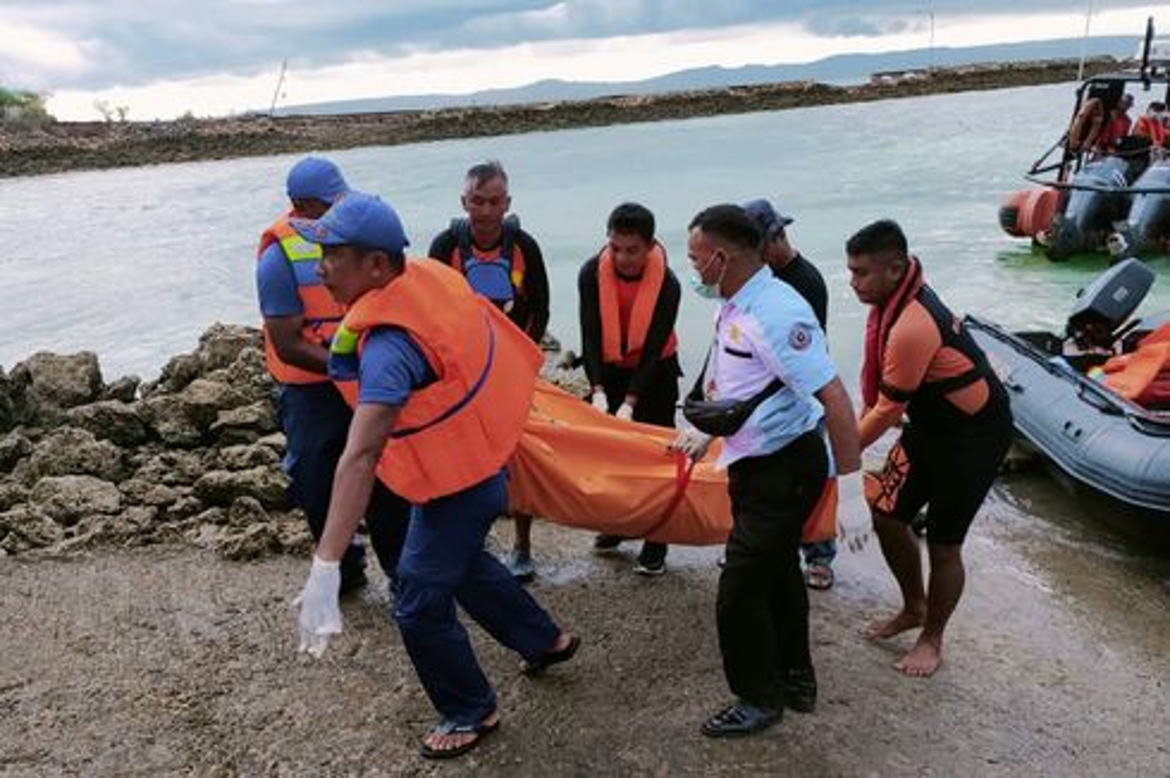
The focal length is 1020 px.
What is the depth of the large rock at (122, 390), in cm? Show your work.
Edges: (101, 393), (139, 393)
True span ≈ 28.4 cm
Span in pixels = 139 - 101 = 38 px
Depth = focal length · true span / span in pixels = 1020 · 28.4 / 38 = 762.3 cm
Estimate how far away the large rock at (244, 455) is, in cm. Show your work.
Edges: (215, 459), (280, 453)
True span ≈ 36.0 cm
Span in pixels = √((280 - 215)² + (459 - 453)²) = 65 px
Depth = focal length · true span / span in pixels = 1020 · 36.0 / 65 = 564.9 cm
